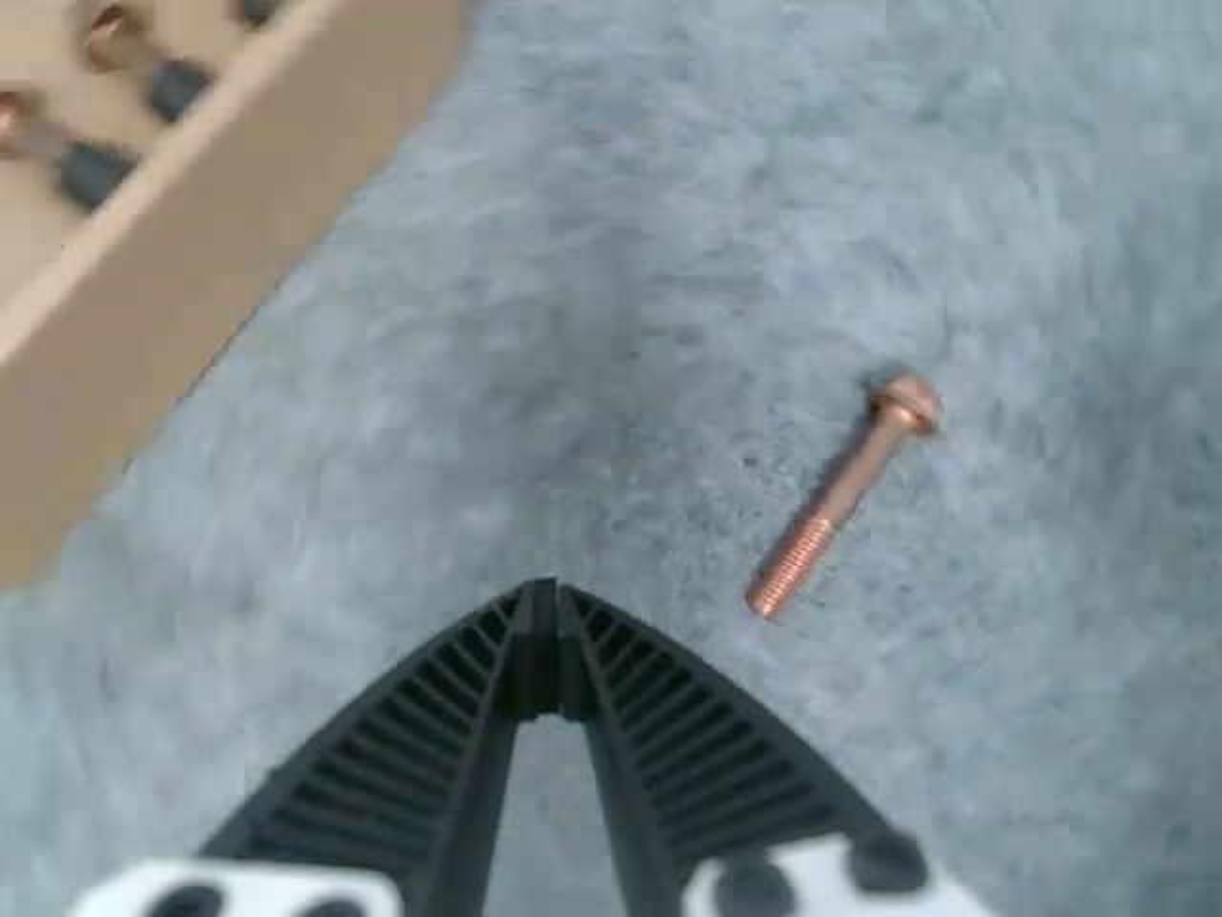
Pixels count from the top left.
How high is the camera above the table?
It's 0.231 meters up.

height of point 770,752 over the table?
It's 0.138 meters up.

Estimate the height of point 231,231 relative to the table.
It's 0.037 meters up.

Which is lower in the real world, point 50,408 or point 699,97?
It's point 699,97.

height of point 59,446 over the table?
It's 0.032 meters up.

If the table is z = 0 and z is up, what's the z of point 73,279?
It's 0.067 meters up.

